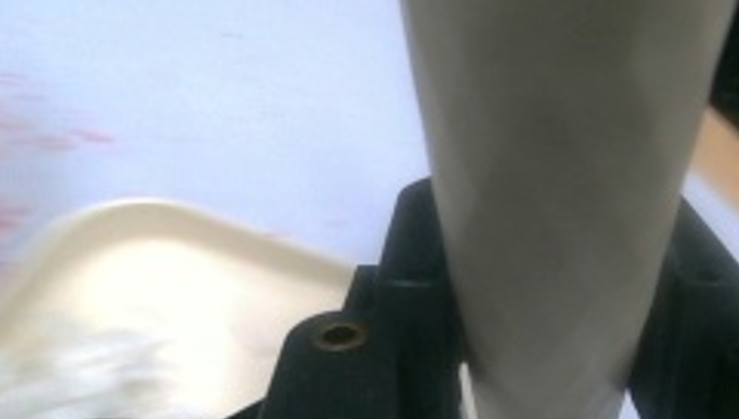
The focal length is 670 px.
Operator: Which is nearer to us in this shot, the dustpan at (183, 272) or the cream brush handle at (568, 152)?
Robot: the cream brush handle
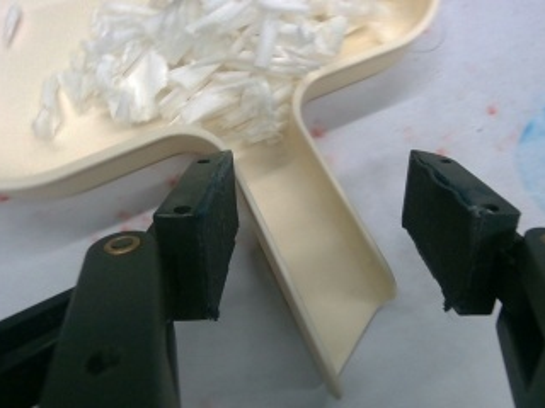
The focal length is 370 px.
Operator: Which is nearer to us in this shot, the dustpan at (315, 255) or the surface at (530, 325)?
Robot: the surface at (530, 325)
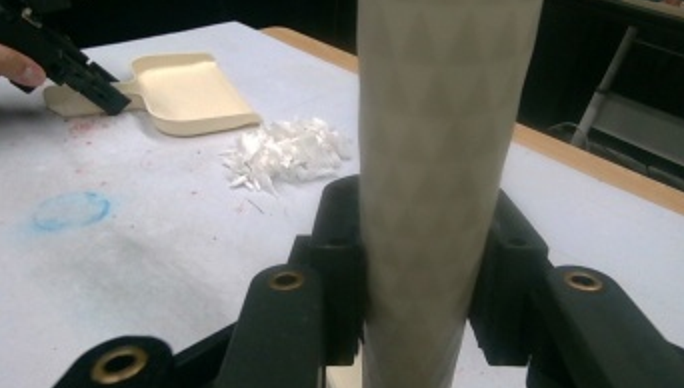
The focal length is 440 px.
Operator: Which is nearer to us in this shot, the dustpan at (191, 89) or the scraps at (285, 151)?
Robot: the scraps
